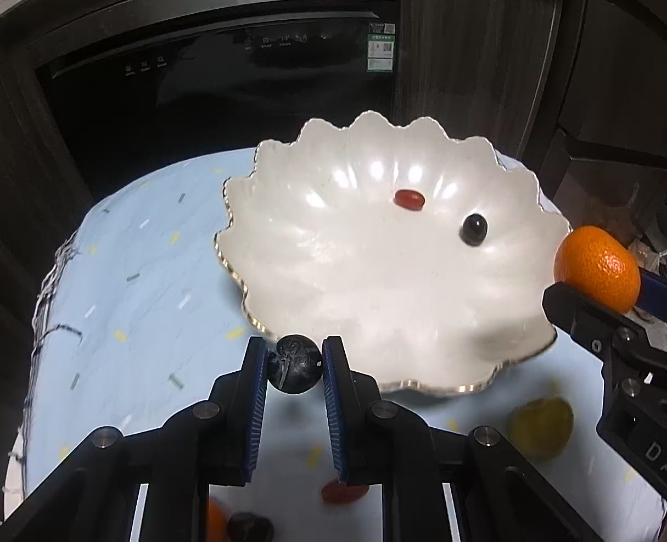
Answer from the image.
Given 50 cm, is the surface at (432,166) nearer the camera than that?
yes

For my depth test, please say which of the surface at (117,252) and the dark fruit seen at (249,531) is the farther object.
the surface at (117,252)

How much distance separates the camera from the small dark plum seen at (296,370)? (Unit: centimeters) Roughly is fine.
11 cm

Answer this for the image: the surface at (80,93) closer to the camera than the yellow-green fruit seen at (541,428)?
no

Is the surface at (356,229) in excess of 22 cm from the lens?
yes

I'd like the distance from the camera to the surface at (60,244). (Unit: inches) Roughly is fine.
19 in

